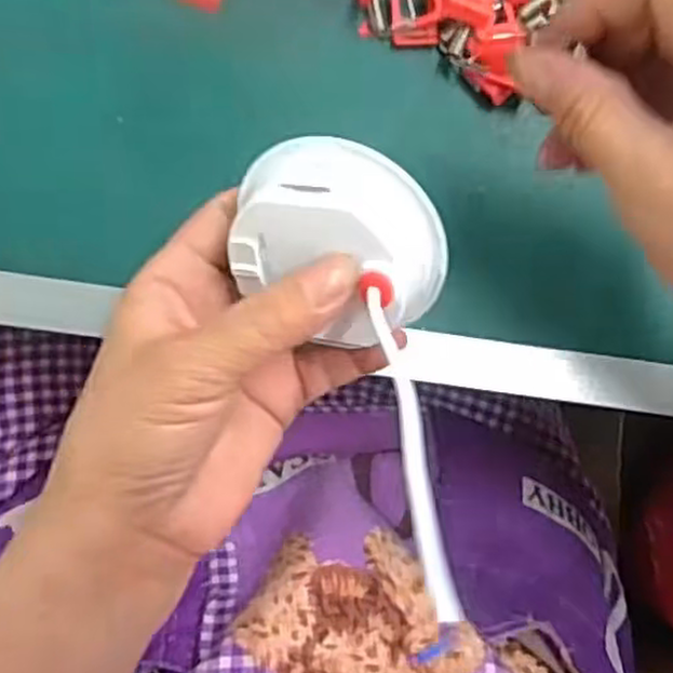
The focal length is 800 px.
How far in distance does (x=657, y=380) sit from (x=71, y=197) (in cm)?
24.6

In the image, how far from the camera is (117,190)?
1.055 feet

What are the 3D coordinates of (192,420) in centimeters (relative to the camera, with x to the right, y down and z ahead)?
(-4.1, 2.5, 23.5)

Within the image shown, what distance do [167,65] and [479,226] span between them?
139 mm

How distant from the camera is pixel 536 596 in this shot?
38.5 centimetres

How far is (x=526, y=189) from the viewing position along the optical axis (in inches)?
12.44

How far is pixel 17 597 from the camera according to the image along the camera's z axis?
246 mm

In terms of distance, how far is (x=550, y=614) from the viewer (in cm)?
38.4

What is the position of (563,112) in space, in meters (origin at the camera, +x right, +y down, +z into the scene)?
(0.067, -0.065, 0.231)

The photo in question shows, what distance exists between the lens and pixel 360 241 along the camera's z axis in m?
0.237

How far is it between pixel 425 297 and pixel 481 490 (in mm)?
177

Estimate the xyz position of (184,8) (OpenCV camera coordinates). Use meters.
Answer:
(-0.060, -0.130, 0.321)

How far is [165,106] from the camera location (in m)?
0.322

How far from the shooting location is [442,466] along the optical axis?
413mm

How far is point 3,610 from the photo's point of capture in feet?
0.812
